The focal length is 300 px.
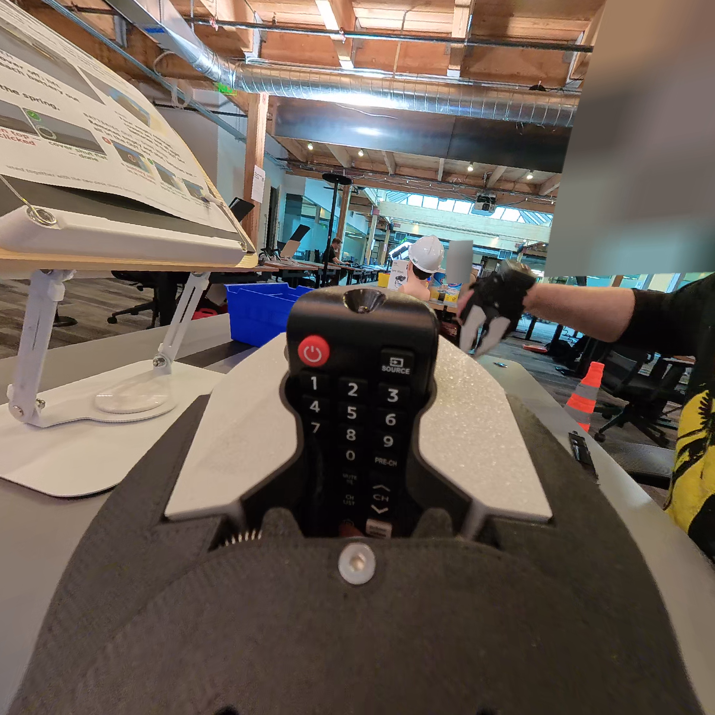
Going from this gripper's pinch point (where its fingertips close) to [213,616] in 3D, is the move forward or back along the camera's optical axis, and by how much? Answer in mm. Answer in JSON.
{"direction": "back", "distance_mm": 100}

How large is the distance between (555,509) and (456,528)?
2.0 centimetres

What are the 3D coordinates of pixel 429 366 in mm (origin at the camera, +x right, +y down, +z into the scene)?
(20, 3, 83)

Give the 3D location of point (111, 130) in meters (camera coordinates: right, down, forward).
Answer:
(-0.220, -0.203, 0.269)

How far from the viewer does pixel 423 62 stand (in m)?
3.422

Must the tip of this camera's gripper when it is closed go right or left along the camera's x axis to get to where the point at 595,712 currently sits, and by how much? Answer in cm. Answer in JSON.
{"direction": "right", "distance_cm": 2.8}

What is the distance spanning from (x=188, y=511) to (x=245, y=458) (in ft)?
0.048

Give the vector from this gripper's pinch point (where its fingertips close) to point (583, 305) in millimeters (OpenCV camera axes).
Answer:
(397, -81, 384)

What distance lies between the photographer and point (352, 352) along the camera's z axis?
0.084 metres

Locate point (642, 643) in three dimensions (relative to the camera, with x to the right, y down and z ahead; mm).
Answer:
(42, 42, 44)

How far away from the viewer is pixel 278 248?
15.021 feet

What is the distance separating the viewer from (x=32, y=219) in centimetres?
16.2

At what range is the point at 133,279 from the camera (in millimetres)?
2699

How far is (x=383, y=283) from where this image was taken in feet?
7.695

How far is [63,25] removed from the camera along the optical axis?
13.285 feet

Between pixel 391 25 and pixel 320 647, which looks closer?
pixel 320 647

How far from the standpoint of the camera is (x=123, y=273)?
2652 millimetres

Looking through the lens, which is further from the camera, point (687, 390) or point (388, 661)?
point (687, 390)

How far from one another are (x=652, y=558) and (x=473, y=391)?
303 mm

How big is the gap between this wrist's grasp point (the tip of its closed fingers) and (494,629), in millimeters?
113

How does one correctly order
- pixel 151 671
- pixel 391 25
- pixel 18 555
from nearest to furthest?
pixel 151 671, pixel 18 555, pixel 391 25

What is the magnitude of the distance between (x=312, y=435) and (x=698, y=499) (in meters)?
0.393

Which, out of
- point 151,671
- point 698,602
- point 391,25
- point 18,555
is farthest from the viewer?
point 391,25

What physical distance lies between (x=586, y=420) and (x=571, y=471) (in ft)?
5.570

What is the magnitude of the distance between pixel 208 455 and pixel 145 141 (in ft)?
1.259

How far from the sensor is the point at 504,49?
3170 mm

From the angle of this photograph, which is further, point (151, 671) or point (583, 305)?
point (583, 305)
